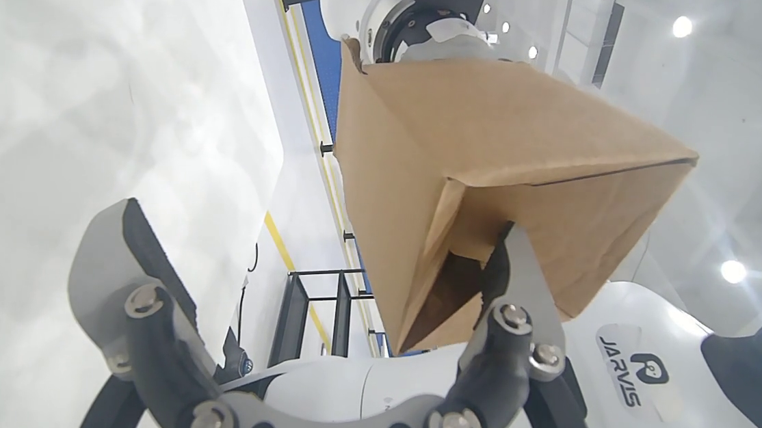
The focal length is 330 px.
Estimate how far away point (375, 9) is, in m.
0.222
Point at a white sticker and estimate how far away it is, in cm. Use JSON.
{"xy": [646, 390], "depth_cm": 28.9}
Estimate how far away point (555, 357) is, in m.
0.076
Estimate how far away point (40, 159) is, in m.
0.201
